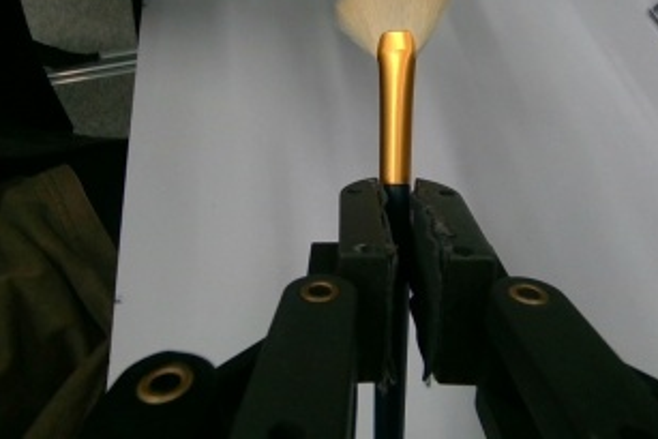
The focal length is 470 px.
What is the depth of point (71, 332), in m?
0.28
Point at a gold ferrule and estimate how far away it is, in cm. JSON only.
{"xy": [395, 108], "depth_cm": 9.1}
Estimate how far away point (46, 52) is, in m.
1.13
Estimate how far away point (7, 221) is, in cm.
30.1
